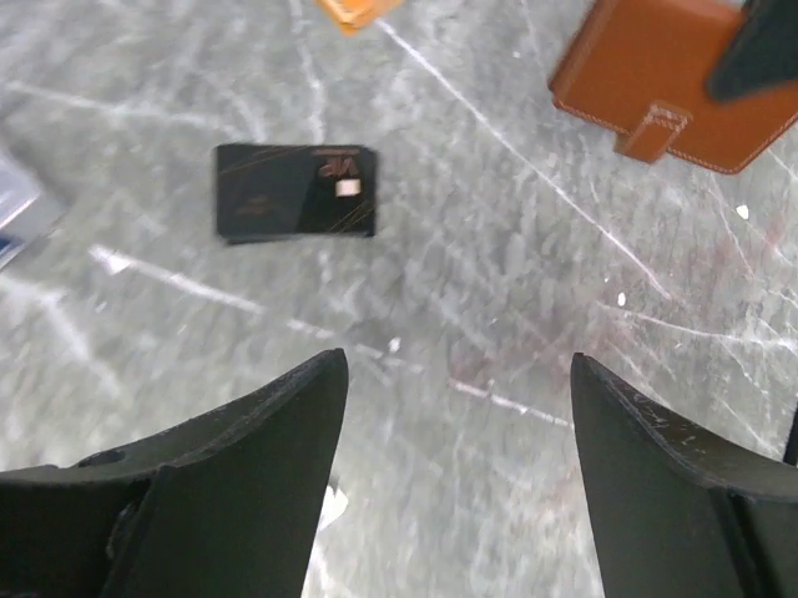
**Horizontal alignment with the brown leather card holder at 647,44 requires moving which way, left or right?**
Right

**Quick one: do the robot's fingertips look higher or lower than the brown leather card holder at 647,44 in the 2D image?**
Lower

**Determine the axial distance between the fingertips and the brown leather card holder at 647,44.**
About 14.4 cm

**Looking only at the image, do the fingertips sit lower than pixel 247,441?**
No

